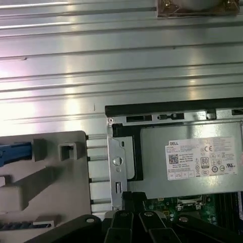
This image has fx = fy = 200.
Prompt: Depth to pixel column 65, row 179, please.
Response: 36.3 centimetres.

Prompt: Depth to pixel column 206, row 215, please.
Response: 35.5 centimetres.

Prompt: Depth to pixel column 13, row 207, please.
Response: 22.2 centimetres.

